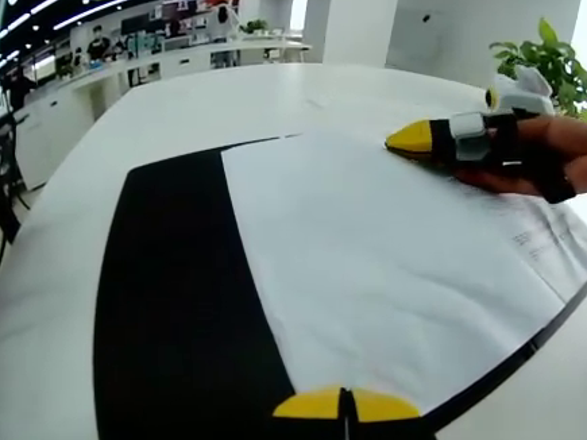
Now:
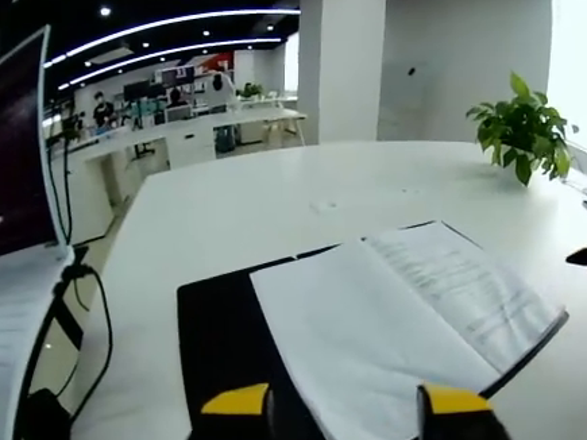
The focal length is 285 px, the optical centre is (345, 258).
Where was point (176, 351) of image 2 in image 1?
[104, 242]
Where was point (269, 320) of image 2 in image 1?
[235, 200]
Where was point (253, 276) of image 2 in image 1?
[224, 154]
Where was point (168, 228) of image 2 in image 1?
[139, 123]
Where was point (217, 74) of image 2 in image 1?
[221, 7]
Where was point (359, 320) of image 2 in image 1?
[367, 207]
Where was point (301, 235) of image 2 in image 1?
[295, 121]
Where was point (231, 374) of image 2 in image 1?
[165, 270]
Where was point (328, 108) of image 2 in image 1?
[335, 43]
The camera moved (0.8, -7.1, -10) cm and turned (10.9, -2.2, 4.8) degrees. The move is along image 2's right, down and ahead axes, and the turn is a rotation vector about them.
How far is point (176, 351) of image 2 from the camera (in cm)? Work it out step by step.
Same point in image 1: (104, 242)
Lens distortion: too large to triangulate
Estimated depth ≈ 27.2 cm
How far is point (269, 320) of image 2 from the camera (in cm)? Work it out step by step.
Same point in image 1: (235, 200)
Lens distortion: too large to triangulate
Estimated depth ≈ 32.3 cm
